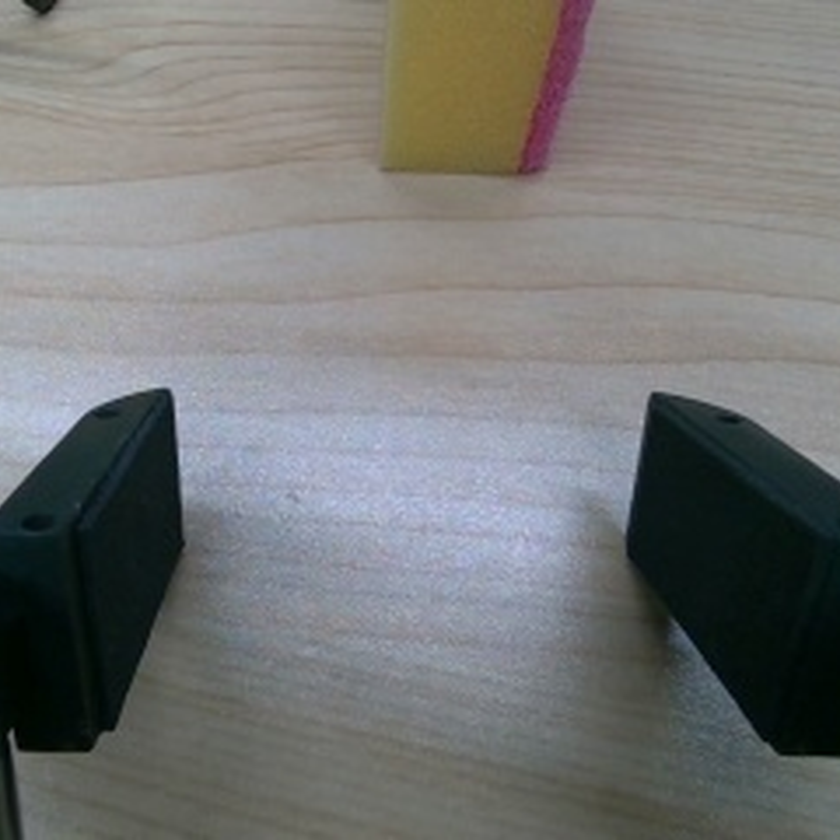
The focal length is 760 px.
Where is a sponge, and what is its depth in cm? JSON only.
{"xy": [484, 54], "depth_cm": 11.8}
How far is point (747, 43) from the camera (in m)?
0.159
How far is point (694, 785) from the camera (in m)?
0.092
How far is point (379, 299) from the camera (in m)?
0.127
